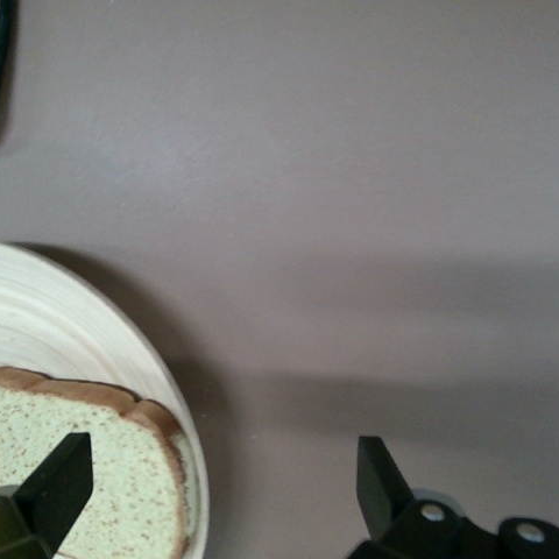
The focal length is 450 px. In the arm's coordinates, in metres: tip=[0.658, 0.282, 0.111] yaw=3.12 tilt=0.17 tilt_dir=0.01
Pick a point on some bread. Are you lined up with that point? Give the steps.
Bread: at (115, 466)
Going straight down, the gripper lands at: (268, 358)
Gap right in the image ≈ -0.078 m
Gap up in the image ≈ -0.048 m
Image right, in the arm's axes = (cos(yaw), sin(yaw)) = (cos(3.12), sin(3.12)) = (-1.000, 0.022)
Image up, in the arm's axes = (-sin(yaw), cos(yaw)) = (-0.022, -1.000)
Move = gap right · image right + gap up · image up = -0.078 · (-1.000, 0.022) + (-0.048) · (-0.022, -1.000) = (0.079, 0.046) m
New position = tip + move = (0.658, 0.282) + (0.079, 0.046) = (0.737, 0.328) m
Distance to move = √(0.079² + 0.046²) = 0.091 m
Lined up (within 0.02 m)? 0.091 ≥ 0.02, so no
